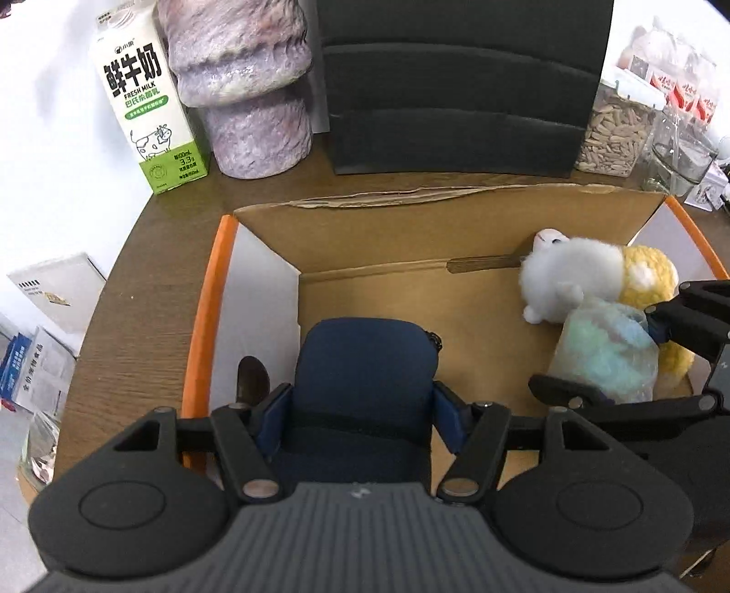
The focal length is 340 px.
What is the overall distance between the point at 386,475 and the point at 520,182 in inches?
11.90

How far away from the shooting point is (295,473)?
111 mm

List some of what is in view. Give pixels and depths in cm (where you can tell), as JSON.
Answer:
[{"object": "open cardboard box", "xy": [410, 215], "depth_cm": 19.8}, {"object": "empty glass jar", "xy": [680, 159]}, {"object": "toy", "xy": [575, 273], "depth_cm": 17.2}, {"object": "brown wooden desk", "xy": [137, 292], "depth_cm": 25.2}, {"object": "milk carton", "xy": [146, 100], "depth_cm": 24.3}, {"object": "navy blue zip pouch", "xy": [365, 365], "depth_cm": 14.4}]

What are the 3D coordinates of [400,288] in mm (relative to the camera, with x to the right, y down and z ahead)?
(26, -11, 228)

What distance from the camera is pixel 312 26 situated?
22.9 cm

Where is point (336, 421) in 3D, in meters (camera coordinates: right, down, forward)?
(-0.010, 0.046, 0.129)

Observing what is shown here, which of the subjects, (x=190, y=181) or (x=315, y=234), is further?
(x=190, y=181)

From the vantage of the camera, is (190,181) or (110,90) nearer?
(110,90)

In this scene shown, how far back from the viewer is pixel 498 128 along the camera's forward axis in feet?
0.891

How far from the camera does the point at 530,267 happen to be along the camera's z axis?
0.192 meters

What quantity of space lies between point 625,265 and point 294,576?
0.229 metres

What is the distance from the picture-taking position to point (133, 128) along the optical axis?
0.260 metres

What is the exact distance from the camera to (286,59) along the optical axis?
0.228 m

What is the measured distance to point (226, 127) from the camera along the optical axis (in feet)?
0.903

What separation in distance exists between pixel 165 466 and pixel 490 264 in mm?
230

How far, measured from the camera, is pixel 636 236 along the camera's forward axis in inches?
8.57

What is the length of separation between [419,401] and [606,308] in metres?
0.110

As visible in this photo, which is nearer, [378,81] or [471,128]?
[378,81]
